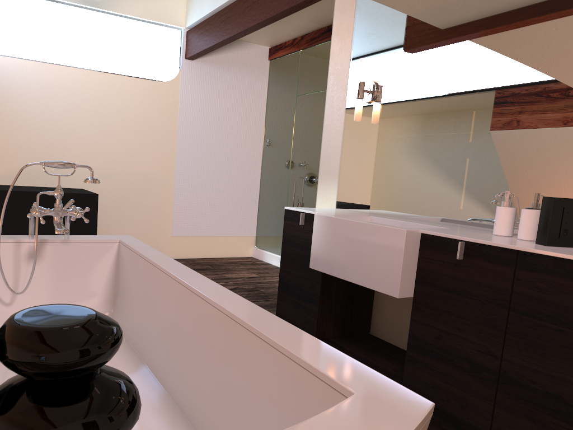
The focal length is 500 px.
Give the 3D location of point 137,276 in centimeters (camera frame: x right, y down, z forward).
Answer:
(-64, 18, 212)

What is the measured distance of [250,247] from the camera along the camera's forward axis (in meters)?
6.13

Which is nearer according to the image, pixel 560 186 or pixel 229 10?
pixel 560 186

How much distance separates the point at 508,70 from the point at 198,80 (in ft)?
13.4

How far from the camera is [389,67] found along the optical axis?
2.61m

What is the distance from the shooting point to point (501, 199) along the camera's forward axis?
6.63ft

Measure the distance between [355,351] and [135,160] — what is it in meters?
3.70

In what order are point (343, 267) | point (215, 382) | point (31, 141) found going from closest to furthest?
point (215, 382), point (343, 267), point (31, 141)

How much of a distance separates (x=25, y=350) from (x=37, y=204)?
177 centimetres

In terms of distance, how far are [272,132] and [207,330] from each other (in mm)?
4626

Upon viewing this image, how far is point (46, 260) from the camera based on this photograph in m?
2.27

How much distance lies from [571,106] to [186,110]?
435 centimetres

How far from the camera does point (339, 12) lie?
3031 mm

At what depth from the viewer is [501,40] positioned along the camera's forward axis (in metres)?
2.05

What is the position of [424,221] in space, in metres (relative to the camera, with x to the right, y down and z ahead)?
(0.66, -0.06, 2.36)

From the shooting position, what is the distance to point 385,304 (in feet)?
8.64

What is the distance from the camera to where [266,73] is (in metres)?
5.92

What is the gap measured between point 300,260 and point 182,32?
3797 millimetres

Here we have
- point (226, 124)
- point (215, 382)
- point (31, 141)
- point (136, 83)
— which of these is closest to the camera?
point (215, 382)

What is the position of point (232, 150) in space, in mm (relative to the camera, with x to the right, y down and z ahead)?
(-633, -983, 5810)

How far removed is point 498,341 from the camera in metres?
1.63

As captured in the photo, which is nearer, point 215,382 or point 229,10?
point 215,382

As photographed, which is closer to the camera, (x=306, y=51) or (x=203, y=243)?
(x=306, y=51)
